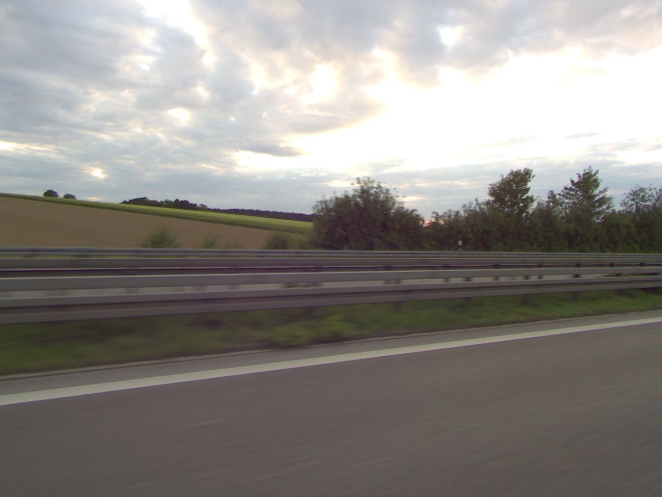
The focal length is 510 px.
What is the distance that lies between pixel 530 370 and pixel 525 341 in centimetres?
189

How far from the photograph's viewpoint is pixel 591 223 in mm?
50079

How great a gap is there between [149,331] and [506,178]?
139 ft

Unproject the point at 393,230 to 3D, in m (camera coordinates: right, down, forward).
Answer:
(4.23, -1.19, 35.55)

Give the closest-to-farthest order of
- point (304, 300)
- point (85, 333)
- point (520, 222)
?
point (85, 333)
point (304, 300)
point (520, 222)

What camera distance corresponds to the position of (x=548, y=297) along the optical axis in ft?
42.6

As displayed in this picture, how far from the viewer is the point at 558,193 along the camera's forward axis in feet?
178

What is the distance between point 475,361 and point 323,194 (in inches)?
1116

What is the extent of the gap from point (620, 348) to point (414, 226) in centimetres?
2952

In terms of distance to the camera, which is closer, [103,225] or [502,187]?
[502,187]

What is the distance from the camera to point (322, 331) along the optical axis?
7.54 meters

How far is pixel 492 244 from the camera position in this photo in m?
41.4

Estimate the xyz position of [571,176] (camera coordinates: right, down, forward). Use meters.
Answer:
(23.75, -6.90, 52.37)

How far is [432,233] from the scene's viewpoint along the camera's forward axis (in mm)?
38211

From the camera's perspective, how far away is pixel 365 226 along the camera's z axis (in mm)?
33988

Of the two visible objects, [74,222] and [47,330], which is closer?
[47,330]

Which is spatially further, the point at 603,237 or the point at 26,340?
the point at 603,237

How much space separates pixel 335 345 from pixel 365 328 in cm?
105

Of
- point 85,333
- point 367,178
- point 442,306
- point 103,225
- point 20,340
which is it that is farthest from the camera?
point 103,225

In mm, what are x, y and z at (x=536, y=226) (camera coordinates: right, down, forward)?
(17266, -1829, 44403)

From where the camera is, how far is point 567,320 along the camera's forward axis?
10375 millimetres

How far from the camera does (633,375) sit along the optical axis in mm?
6127

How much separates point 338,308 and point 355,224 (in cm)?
2449
